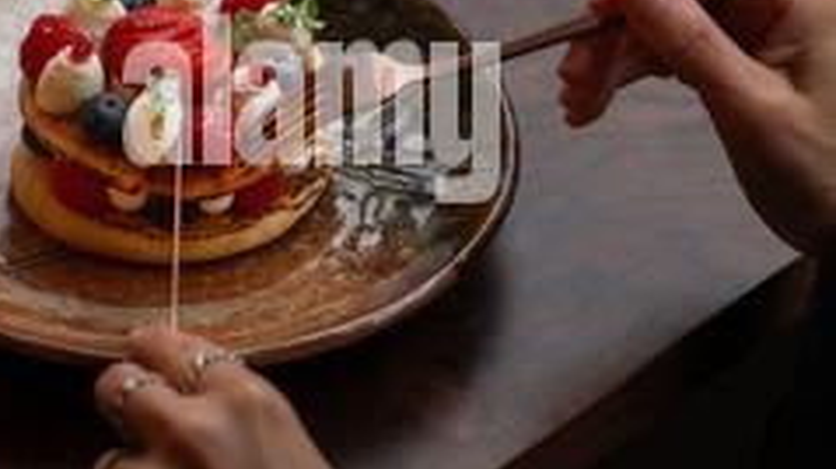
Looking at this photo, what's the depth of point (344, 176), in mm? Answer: around 1497 mm
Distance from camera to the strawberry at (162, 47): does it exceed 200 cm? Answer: no
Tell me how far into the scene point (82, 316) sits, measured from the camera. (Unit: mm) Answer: around 1429 mm
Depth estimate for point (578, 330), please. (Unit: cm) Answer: around 145.8 cm
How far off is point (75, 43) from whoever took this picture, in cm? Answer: around 144.5 cm
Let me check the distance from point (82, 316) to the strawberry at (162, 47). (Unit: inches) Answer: around 3.9 in
